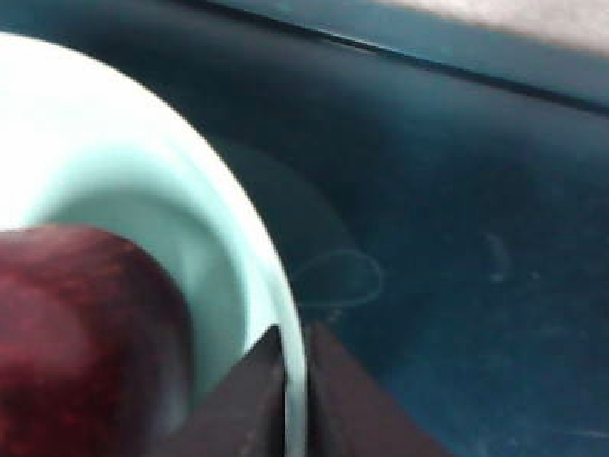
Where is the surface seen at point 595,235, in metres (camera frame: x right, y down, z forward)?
(0.062, 0.001, 0.151)

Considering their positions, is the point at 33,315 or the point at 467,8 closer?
the point at 33,315

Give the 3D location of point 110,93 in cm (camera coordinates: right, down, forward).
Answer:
(-3.3, -2.3, 11.7)

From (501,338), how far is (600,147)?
47 mm

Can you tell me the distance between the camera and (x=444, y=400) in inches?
6.11

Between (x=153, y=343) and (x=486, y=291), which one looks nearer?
(x=153, y=343)

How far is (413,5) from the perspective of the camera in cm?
16.2

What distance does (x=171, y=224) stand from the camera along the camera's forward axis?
15.6 centimetres

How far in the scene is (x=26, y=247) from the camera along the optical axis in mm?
123

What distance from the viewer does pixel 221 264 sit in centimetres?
15.4

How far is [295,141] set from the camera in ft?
0.53

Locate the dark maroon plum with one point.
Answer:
[5, 391]

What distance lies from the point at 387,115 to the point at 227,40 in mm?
43

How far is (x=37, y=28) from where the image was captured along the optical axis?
0.17 meters

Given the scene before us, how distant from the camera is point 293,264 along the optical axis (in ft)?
0.53

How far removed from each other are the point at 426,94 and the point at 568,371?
0.220 ft

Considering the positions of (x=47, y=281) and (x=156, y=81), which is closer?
(x=47, y=281)

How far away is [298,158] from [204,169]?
0.05 metres
